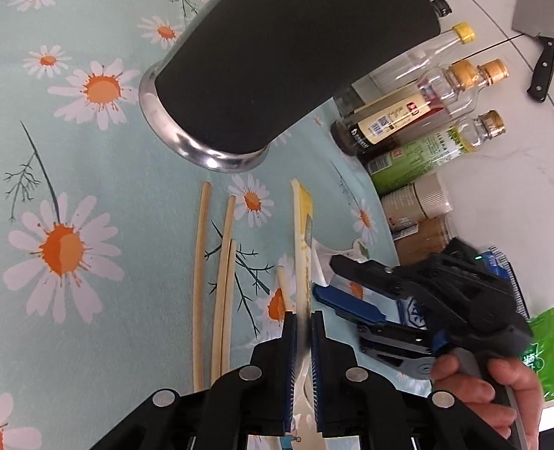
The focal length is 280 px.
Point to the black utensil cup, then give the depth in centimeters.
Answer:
(290, 53), 11.9 centimeters

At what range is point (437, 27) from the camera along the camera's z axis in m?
0.10

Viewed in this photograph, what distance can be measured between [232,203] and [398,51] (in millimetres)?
139

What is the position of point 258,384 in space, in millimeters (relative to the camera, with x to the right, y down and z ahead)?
(-6, 45, 71)

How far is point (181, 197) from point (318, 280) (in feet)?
0.39

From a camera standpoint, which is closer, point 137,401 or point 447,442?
point 447,442

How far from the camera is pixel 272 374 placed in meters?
0.08

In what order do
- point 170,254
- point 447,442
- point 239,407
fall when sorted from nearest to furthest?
1. point 447,442
2. point 239,407
3. point 170,254

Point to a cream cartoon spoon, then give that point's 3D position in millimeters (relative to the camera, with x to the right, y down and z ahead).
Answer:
(304, 265), at (13, 19, 132)

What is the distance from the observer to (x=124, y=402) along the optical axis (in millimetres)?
92

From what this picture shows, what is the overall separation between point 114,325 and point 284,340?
79mm

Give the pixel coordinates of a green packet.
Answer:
(548,355)

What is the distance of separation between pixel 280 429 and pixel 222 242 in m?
0.12

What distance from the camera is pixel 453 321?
158 mm

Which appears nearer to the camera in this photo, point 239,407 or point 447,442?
point 447,442

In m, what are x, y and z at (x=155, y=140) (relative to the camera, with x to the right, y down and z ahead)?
(-0.077, -0.054, 0.160)

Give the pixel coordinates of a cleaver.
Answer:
(539, 30)

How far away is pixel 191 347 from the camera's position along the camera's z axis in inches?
5.03

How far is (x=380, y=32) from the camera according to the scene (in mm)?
106

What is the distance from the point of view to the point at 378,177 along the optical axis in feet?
1.16

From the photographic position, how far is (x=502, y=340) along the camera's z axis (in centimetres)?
13.6
